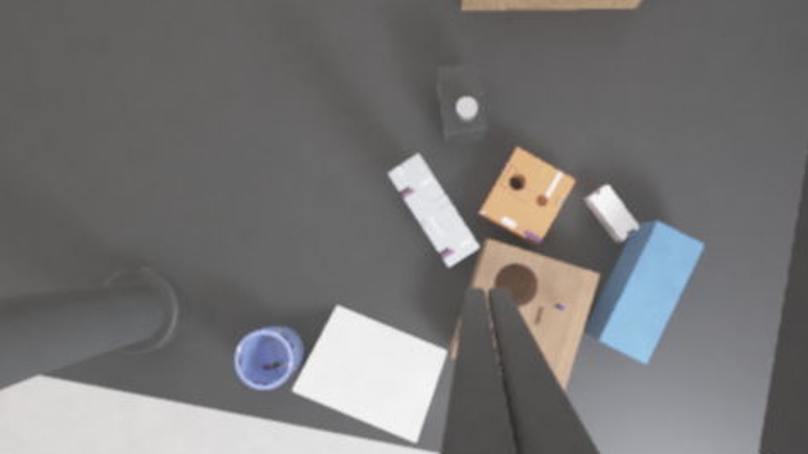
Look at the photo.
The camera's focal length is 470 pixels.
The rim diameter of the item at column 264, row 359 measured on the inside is 0.051 meters.
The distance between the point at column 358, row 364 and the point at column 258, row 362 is 0.115 meters.
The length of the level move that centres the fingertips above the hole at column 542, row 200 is 0.113 meters.
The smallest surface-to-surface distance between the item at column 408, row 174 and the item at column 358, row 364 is 0.088 meters.
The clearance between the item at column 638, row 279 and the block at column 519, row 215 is 0.085 meters.
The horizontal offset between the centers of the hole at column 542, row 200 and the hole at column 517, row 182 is 0.032 meters.
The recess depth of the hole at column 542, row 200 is 0.009 meters.
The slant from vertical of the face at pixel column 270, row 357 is 90 degrees.
